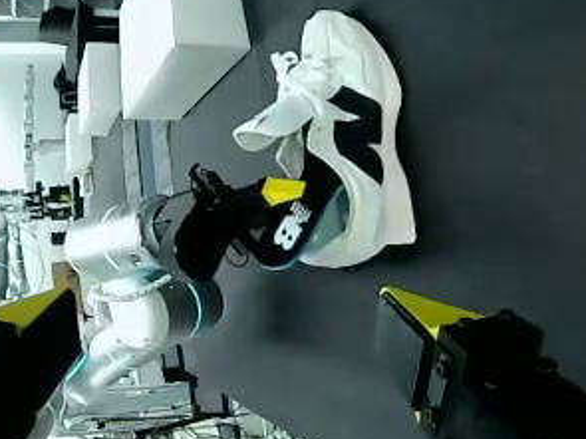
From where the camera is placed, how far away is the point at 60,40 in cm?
385.3

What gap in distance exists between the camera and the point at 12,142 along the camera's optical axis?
385.4 centimetres

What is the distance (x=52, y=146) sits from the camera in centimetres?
357.0

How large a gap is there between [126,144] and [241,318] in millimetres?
1007

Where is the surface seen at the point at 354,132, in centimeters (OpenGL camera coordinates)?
(6.2, 8.5, -40.7)

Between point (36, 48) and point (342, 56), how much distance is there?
500.2 centimetres

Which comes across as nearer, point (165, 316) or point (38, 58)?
point (165, 316)

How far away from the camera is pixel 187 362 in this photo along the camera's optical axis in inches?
44.13

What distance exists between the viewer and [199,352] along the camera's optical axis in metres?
1.02

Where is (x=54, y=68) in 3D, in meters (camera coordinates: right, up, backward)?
(-2.718, 1.668, -3.978)

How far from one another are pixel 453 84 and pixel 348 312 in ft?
1.03

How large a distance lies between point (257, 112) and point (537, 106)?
0.46m

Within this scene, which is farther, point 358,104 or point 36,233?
point 36,233

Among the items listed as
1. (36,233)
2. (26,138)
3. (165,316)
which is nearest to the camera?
(165,316)

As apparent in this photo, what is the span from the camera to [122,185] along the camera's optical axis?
5.319 feet

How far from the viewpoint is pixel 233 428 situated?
2029mm

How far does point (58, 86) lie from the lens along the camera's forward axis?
152.11 inches

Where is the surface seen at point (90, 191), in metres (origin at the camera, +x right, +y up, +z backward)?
(-1.294, 0.148, -2.456)

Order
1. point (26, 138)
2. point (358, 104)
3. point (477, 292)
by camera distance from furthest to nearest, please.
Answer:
point (26, 138)
point (358, 104)
point (477, 292)

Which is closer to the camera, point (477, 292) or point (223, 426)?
point (477, 292)

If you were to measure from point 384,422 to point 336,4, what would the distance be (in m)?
0.54

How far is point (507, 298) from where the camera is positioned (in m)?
0.35

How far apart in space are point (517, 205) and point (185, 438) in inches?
179.55
